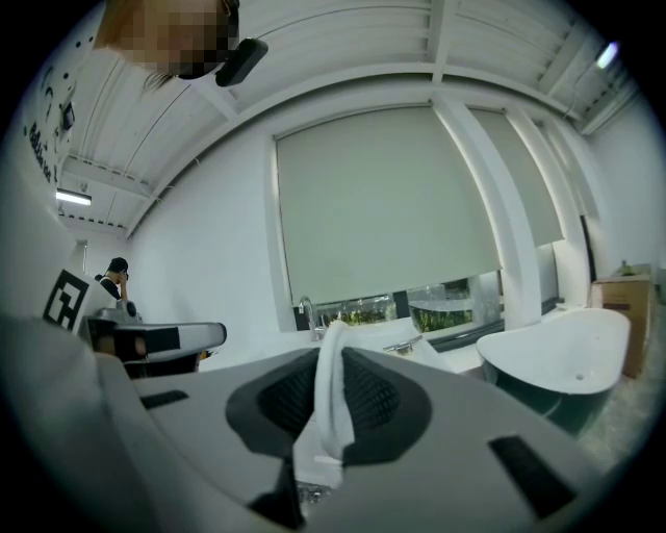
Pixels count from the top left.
What's the distance to the spot at <480, 280> from the camera position, in centimetres? 106.7
Does the spot at <293, 201> fall at a range of less than 200 centimetres from the camera? (yes/no) Yes.
From the camera's point of view, which is nearer: the spot at <262, 324> or the spot at <307, 214>? spot at <262, 324>
What is the distance between the camera and the spot at <321, 256>, in centimetres? 106.9
